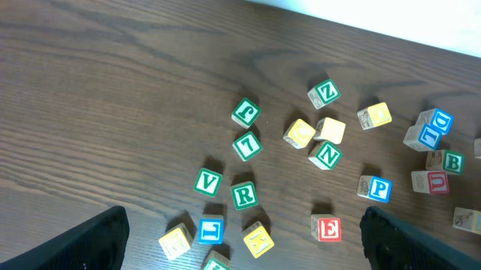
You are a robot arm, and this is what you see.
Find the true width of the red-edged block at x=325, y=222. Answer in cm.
3.8 centimeters
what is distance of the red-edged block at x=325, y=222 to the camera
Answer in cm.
32.1 centimeters
